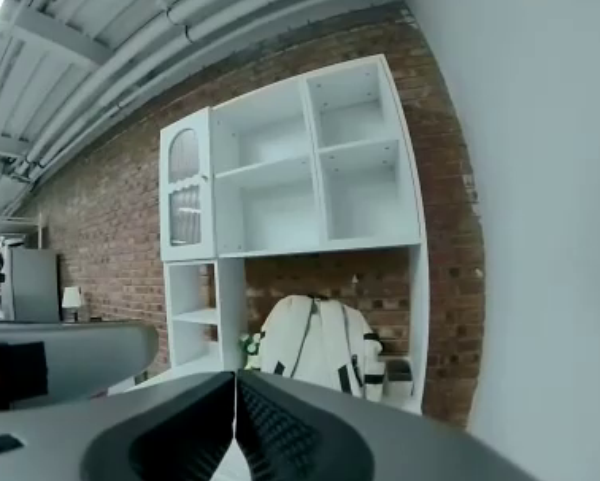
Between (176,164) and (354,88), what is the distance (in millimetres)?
801

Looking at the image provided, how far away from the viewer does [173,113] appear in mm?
1396

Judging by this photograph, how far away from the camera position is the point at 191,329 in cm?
98.7

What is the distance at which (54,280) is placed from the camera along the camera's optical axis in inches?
65.55

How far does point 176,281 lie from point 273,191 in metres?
0.601

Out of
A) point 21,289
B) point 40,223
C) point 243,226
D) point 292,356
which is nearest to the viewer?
point 292,356

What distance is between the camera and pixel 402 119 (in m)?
0.717

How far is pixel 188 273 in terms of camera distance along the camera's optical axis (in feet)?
3.375

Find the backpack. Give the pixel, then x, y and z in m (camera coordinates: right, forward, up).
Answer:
(327, 345), at (0.087, 0.656, -0.294)

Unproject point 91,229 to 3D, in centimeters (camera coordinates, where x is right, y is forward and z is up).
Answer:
(-180.4, 160.0, 12.6)

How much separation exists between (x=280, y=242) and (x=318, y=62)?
0.960 metres

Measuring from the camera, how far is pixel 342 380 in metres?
0.580

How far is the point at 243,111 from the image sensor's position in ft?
3.168

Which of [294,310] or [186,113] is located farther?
[186,113]

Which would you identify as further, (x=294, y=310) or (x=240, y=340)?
(x=240, y=340)

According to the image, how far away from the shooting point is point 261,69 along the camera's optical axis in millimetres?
1224

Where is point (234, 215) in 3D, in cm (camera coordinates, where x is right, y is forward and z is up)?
(-28.1, 100.8, 11.3)

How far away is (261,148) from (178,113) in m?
0.791
